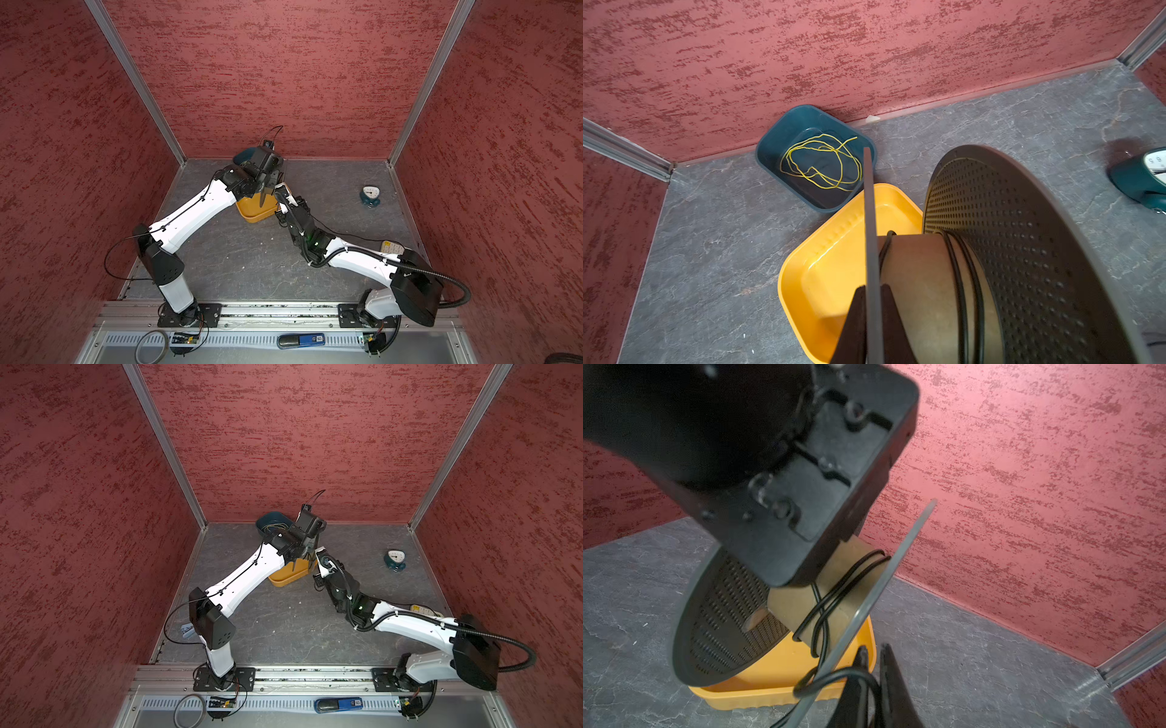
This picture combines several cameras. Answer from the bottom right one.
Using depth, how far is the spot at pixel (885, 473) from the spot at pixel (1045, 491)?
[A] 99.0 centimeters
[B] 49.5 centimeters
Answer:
[B]
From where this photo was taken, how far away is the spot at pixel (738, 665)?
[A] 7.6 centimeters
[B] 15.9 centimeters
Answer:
[B]
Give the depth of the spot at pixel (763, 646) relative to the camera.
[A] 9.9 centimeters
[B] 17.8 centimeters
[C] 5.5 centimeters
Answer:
[B]
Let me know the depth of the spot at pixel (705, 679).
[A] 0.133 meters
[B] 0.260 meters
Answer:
[A]
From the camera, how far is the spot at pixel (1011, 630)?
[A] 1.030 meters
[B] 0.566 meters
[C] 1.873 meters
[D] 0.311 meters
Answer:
[B]
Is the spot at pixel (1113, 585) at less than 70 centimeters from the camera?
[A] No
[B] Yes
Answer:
[B]
